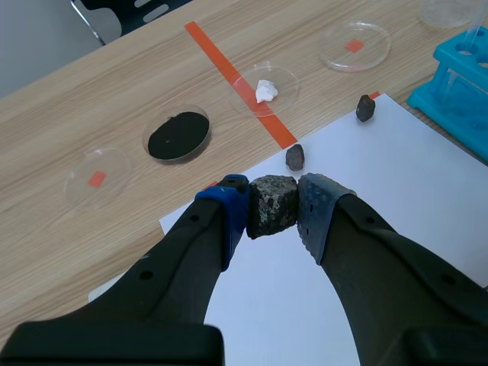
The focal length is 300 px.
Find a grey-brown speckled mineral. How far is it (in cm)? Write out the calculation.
Pixel: (273, 207)
Edges: (271, 234), (275, 175)
Size in pixels = sqrt((275 - 271)^2 + (234 - 175)^2) = 59 px
Real size ≈ 2.9 cm
Distance = focal length * real size / size in pixels = 300 * 2.9 / 59 = 14.7 cm
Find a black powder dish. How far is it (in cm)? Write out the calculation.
Pixel: (181, 137)
Edges: (156, 158), (207, 117)
Size in pixels = sqrt((207 - 156)^2 + (158 - 117)^2) = 65 px
Real size ≈ 8.1 cm
Distance = focal length * real size / size in pixels = 300 * 8.1 / 65 = 37.4 cm
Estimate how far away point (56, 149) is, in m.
0.41
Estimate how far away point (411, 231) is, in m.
0.27
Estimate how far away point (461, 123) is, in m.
0.28
